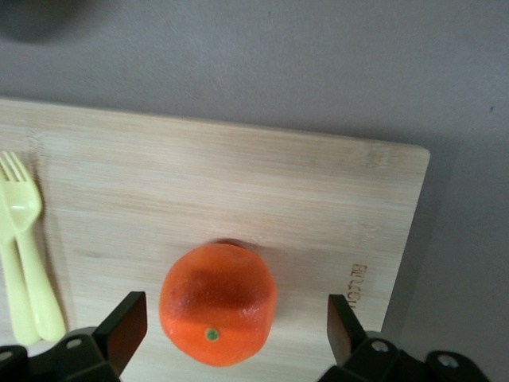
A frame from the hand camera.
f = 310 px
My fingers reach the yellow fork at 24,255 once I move one hundred sixty-three millimetres left, twelve millimetres up and sixty-four millimetres forward.
